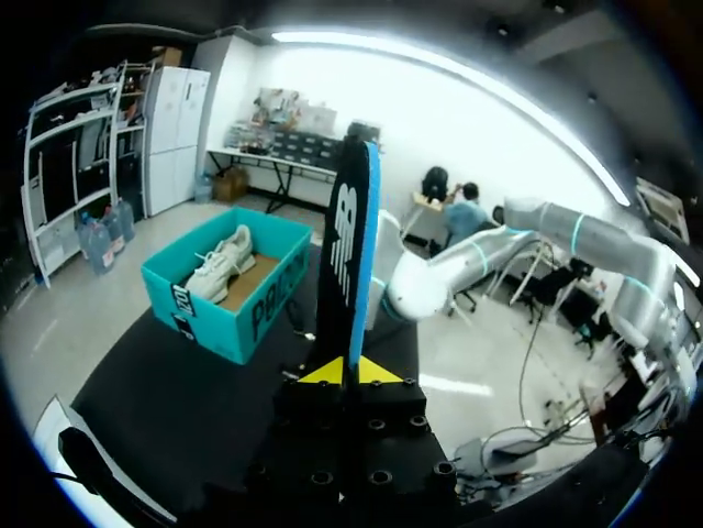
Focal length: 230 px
> Of point (210, 256) and the shoebox at (265, 303), which sits deeper in the scene?
point (210, 256)
> Checking: how far is point (426, 245) from my camera right now (meters)?
3.18 metres
> Depth of point (458, 100) from the viewer (meters)?
2.12 metres
> point (417, 111) or point (446, 329) nearer to camera
point (446, 329)
> Estimate the distance between the camera and point (436, 294). In meters, please.
0.36 metres
> Between the shoebox at (265, 303) and point (158, 235), what's the distance (meters)?
2.38 metres
> Guess how far point (158, 235) is from the lens. In meters, please.
1.82 metres
